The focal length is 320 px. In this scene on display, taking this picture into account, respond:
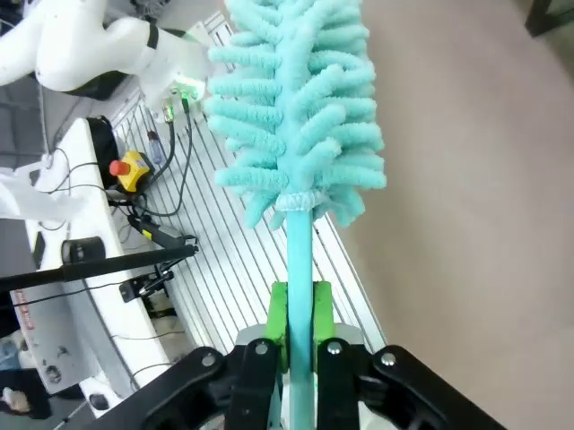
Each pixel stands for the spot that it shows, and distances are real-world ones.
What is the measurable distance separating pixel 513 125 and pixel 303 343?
15.50 inches

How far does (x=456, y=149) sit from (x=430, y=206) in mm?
83

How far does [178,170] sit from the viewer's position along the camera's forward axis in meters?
0.75

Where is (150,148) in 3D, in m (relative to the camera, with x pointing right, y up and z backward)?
(-0.350, 0.186, -0.765)

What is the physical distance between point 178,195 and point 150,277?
0.683 ft

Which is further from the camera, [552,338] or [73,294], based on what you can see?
[73,294]

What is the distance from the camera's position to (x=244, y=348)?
0.339 feet

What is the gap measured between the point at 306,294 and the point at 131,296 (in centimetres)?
71.1

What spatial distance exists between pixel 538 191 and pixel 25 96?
3715 millimetres

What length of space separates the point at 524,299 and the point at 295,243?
391mm

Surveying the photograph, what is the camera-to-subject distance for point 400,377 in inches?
3.25

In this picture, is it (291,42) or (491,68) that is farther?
(491,68)

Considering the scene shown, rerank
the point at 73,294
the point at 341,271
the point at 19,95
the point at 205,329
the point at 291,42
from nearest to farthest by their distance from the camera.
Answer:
the point at 291,42, the point at 341,271, the point at 205,329, the point at 73,294, the point at 19,95

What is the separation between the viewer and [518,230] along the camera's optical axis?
340mm

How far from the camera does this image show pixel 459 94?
14.24 inches

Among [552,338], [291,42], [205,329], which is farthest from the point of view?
[205,329]

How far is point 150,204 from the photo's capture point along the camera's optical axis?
799mm

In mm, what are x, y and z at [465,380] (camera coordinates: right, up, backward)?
(254, -227, -373)

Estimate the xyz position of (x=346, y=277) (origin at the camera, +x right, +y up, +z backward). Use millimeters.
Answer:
(110, -105, -591)

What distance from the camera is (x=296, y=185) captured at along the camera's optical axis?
0.367 ft

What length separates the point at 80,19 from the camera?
377 mm

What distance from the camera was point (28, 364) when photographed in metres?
1.05
